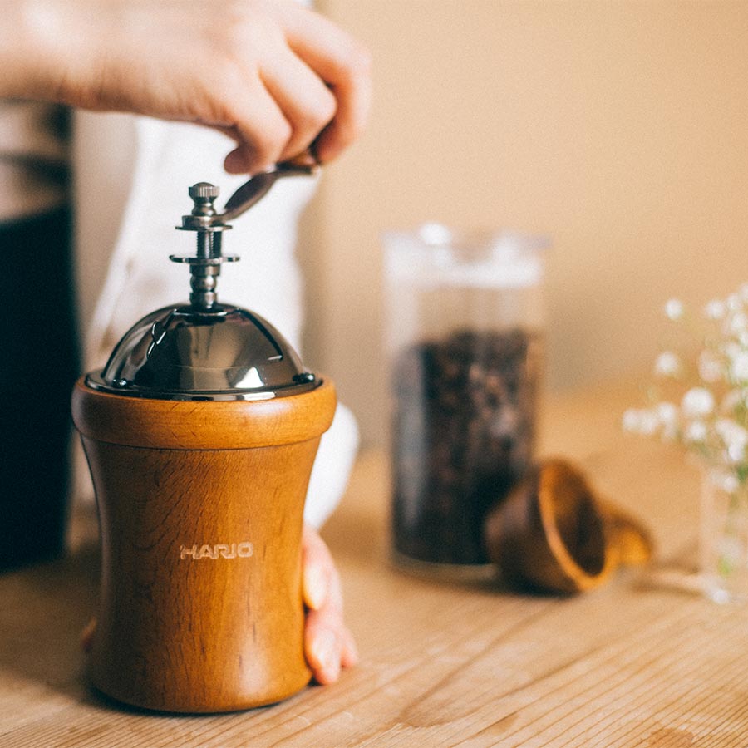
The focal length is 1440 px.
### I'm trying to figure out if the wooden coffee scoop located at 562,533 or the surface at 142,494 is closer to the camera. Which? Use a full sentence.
Of the wooden coffee scoop located at 562,533 and the surface at 142,494, the shallower in depth is the surface at 142,494.

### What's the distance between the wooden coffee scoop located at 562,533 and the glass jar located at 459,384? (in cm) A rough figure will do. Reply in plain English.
Straight-line distance, the wooden coffee scoop located at 562,533 to the glass jar located at 459,384: 9 cm.

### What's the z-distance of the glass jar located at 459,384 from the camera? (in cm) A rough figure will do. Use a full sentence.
The camera sees the glass jar located at 459,384 at a depth of 74 cm.

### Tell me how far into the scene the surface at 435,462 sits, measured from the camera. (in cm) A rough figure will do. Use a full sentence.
The estimated depth of the surface at 435,462 from the camera is 75 cm.

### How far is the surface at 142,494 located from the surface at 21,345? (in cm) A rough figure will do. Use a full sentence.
Measured in 3D, the distance from the surface at 142,494 to the surface at 21,345 is 24 cm.

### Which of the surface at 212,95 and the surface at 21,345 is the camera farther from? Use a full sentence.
Measured from the camera, the farther of the surface at 212,95 and the surface at 21,345 is the surface at 21,345.

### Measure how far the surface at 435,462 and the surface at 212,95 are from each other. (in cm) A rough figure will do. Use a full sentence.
The 3D distance between the surface at 435,462 and the surface at 212,95 comes to 25 cm.

